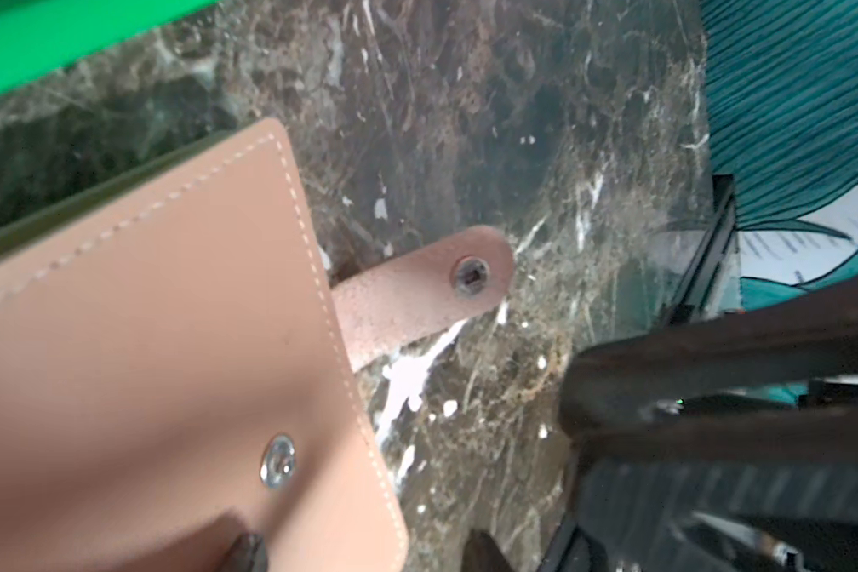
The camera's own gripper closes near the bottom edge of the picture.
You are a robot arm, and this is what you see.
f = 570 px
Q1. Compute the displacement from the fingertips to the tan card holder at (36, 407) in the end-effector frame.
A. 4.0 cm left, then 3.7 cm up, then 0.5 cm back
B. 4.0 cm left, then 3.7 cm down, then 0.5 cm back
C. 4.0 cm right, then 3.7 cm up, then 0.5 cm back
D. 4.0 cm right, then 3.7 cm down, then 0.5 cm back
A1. A.

